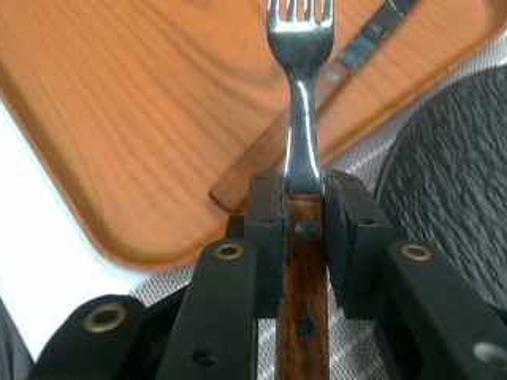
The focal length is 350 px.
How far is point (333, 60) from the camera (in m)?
0.186
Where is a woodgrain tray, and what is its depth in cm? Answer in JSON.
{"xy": [141, 86], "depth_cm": 18.1}
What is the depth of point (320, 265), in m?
0.092
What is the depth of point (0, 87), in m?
0.172
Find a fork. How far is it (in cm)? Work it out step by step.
Location: (300, 38)
Edges: (300, 21), (300, 193)
Apparent size = 193 − 21 = 172 px
True size ≈ 5.1 cm
Distance from the camera = focal length × true size ÷ apparent size = 350 × 5.1 ÷ 172 = 10.4 cm
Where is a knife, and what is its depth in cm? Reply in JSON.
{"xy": [262, 155], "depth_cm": 16.2}
